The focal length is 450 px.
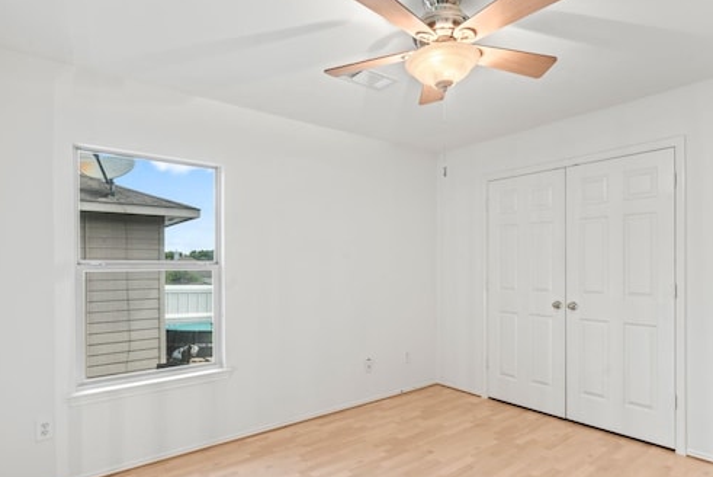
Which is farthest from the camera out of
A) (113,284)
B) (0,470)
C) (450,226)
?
(450,226)

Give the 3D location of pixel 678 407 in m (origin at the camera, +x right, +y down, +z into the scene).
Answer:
(2.21, 1.16, 2.83)

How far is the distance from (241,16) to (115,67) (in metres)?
1.06

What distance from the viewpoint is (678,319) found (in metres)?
2.88

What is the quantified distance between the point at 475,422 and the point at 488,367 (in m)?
0.77

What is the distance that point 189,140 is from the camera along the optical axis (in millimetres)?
3287

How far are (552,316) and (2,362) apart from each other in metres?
3.79

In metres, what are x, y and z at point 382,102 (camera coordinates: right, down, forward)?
(0.21, -1.00, 3.37)

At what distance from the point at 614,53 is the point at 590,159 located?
1086 mm

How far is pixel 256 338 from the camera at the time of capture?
138 inches

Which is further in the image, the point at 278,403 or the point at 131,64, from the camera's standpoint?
the point at 278,403

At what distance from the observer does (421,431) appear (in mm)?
3365

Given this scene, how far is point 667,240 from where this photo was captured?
117 inches

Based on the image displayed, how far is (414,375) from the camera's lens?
177 inches

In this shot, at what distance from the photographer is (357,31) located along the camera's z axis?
2.36 meters

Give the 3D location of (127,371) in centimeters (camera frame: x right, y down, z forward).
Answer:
(-153, 90, 307)

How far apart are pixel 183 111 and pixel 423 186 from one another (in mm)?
2406

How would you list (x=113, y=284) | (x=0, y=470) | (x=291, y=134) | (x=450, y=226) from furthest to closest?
(x=450, y=226), (x=291, y=134), (x=113, y=284), (x=0, y=470)

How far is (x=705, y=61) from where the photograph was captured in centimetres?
259

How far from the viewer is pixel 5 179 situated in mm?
2656

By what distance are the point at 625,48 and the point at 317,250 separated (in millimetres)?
2590

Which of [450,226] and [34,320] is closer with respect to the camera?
[34,320]

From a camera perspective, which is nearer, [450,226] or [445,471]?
[445,471]
